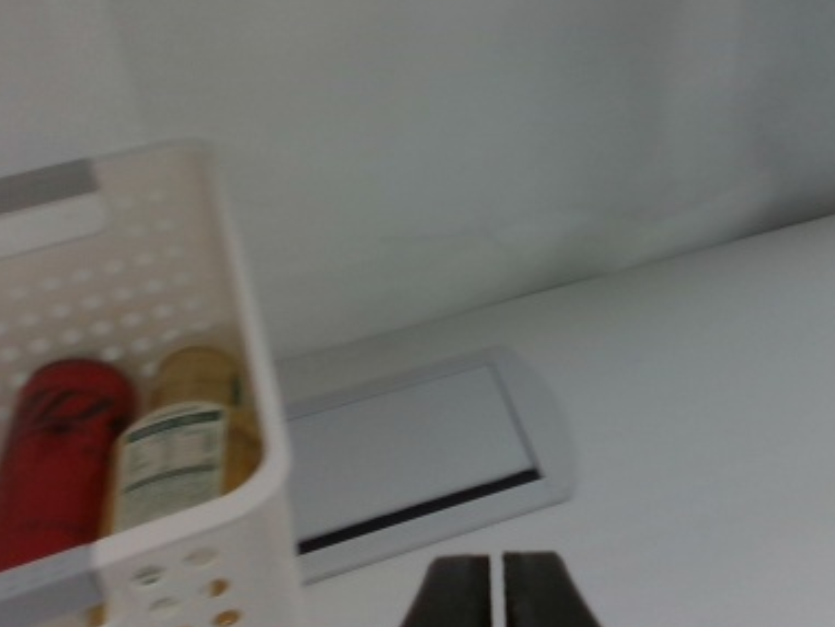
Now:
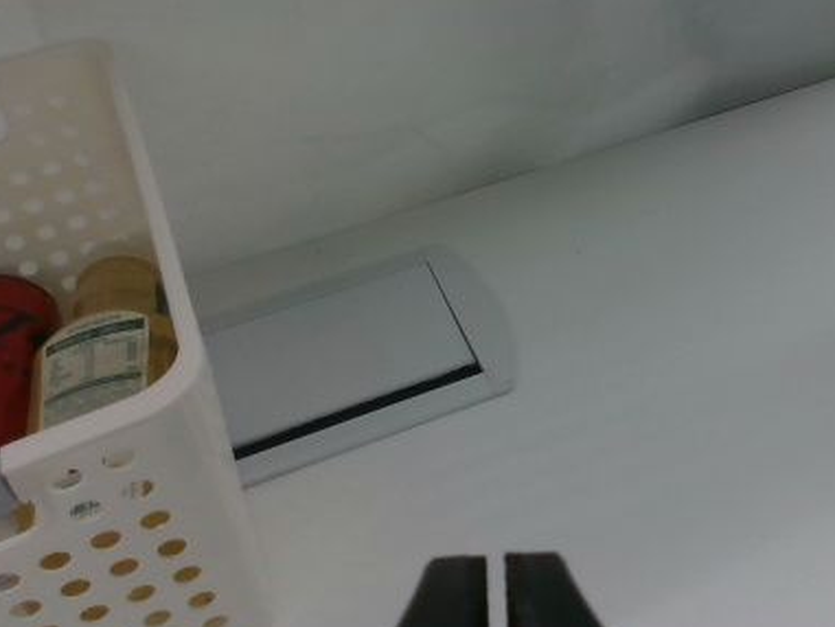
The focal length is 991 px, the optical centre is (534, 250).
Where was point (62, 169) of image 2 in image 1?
[153, 260]
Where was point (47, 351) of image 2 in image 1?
[126, 439]
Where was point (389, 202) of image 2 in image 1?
[456, 301]
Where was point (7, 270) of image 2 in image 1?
[92, 354]
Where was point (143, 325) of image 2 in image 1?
[220, 417]
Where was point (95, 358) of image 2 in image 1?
[173, 448]
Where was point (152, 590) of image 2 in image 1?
out of view
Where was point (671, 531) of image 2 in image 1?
out of view
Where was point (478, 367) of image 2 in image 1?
[538, 473]
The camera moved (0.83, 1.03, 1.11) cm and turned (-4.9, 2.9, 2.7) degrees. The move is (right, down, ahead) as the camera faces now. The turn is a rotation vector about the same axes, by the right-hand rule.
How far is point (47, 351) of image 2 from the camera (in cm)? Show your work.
In image 1: (126, 439)
Lens distortion: small
With the camera's turn undone = (126, 439) rotated by (4.9, -2.9, -2.7) degrees = (80, 376)
Disparity in x = 80 − 47 = 33 px
Pixels from centre = 80 − 534 = -454 px
Depth = (focal length × move right − pixels from centre × move ahead) ÷ disparity = (991 × 0.83 − (-454) × 1.11) ÷ 33 = (822.53 − (-503.94)) ÷ 33 = 1326.47 ÷ 33 = 40.2 cm
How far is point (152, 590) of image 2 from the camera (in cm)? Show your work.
In image 1: out of view, so can't triangulate
Depth ≈ 31.6 cm
